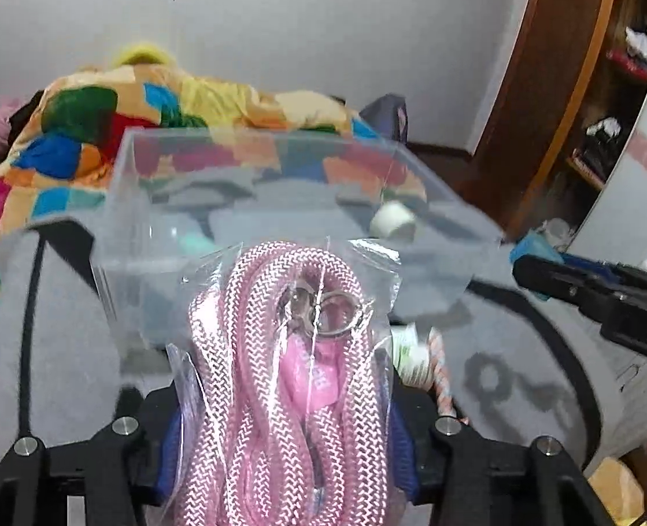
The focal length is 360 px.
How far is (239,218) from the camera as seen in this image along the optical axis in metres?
0.304

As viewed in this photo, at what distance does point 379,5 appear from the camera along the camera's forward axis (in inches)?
58.73

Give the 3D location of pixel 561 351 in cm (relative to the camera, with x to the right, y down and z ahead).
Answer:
(22.9, 8.1, 27.5)

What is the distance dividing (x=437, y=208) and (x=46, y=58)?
1751mm

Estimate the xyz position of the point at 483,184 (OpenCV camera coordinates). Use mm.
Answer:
(1123, -544, 2255)

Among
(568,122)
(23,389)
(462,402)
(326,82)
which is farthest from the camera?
(326,82)

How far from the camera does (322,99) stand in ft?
2.922

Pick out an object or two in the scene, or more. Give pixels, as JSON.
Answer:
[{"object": "clear plastic box", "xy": [150, 195]}]

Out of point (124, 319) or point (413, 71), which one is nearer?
point (124, 319)

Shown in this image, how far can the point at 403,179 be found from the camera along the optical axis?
0.336 metres

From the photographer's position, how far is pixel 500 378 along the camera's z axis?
9.36 inches

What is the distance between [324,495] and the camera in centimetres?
7.6

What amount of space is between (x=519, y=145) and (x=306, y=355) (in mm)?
2430

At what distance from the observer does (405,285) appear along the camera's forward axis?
0.756ft

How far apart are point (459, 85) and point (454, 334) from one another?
2299 millimetres

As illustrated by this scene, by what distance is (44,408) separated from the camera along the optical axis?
13.7 centimetres

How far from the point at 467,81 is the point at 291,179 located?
89.74 inches

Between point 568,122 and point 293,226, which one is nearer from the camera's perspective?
point 293,226
